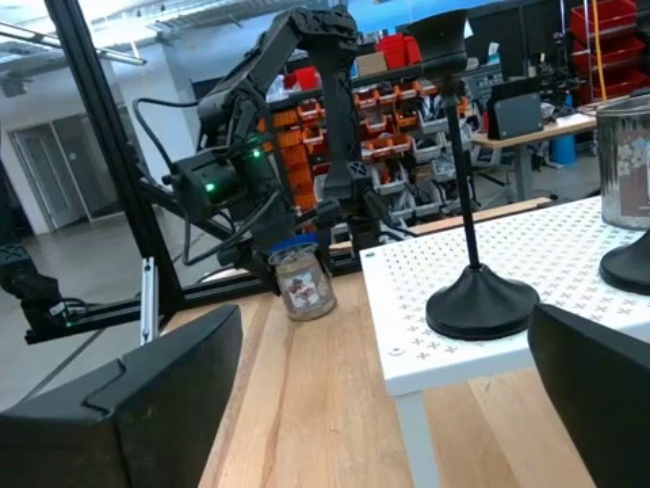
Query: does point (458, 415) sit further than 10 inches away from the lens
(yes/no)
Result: Yes.
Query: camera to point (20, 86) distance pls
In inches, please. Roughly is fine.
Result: 175 inches.
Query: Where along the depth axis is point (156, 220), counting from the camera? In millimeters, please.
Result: 749 millimeters.
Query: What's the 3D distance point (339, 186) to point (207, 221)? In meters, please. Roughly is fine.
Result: 0.23 meters.
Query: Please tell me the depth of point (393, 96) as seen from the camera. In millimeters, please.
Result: 2338 millimeters.
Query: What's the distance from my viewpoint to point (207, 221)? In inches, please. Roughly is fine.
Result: 23 inches.
